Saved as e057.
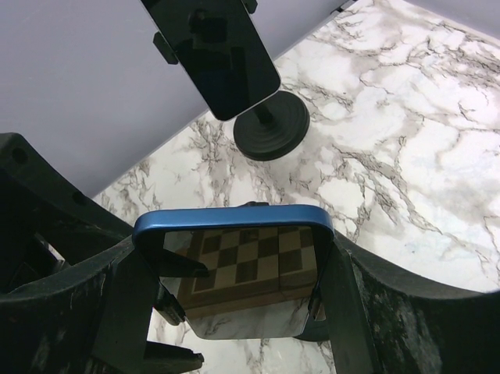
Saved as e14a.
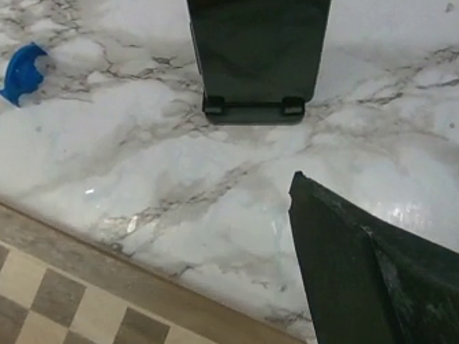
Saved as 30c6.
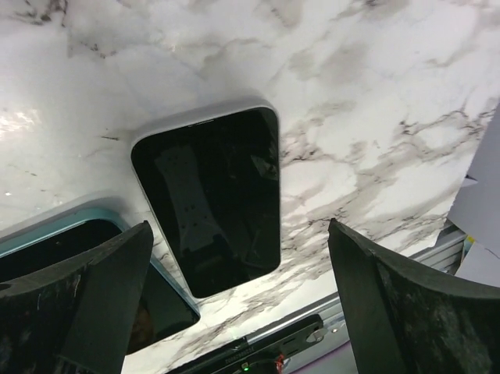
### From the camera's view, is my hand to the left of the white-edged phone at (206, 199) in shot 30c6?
no

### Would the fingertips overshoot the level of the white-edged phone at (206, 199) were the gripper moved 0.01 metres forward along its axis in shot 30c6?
no

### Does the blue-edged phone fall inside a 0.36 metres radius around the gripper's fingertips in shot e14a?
yes

